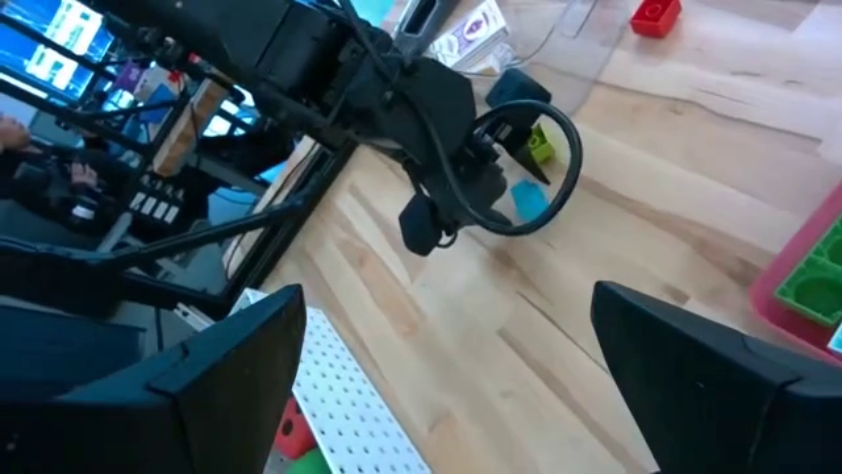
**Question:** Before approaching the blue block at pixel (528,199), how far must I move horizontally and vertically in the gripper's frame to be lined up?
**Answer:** 97mm right, 57mm down

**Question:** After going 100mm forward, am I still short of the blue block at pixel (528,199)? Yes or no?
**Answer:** Yes

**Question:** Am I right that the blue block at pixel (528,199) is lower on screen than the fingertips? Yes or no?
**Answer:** No

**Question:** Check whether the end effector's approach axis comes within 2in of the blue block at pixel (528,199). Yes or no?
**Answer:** No

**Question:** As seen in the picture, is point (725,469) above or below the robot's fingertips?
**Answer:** Below

